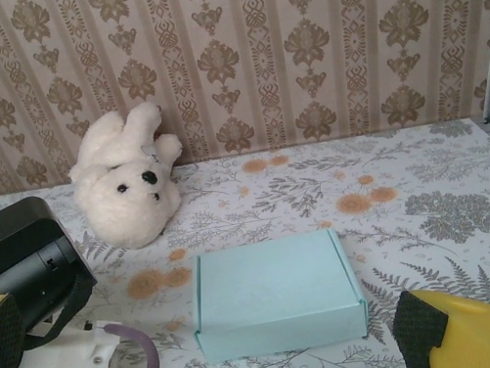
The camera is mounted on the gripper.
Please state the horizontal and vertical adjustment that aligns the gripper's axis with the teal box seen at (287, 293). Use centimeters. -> 7.6 cm right, then 18.2 cm down
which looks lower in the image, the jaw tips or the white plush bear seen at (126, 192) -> The jaw tips
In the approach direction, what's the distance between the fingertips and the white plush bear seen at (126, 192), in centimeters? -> 36.1 cm
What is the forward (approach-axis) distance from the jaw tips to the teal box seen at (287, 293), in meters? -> 0.197 m
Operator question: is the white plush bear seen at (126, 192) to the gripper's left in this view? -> Yes
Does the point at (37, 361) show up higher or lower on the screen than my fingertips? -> Lower
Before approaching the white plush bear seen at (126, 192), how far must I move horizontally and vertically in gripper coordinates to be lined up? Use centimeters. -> 9.8 cm left, then 16.7 cm down
